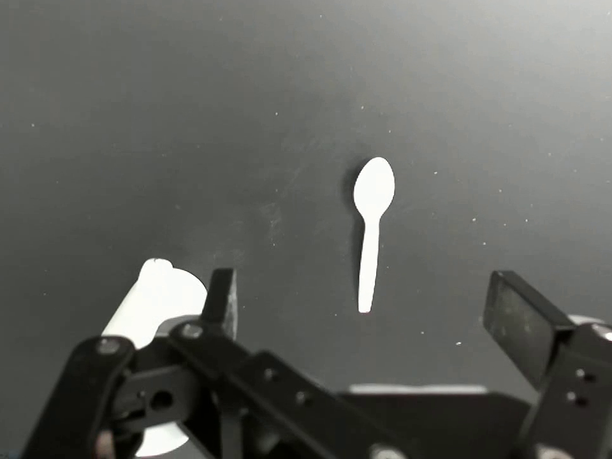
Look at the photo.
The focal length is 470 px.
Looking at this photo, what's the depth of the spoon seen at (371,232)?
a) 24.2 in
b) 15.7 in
b)
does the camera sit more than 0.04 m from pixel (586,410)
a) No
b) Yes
b)
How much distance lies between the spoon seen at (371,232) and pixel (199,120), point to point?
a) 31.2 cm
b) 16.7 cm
b)
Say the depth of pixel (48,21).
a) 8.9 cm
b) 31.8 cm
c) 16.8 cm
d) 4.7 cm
b)
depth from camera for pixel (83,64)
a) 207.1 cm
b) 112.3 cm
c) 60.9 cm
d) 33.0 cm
d)
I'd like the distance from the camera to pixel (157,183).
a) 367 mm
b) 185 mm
a)
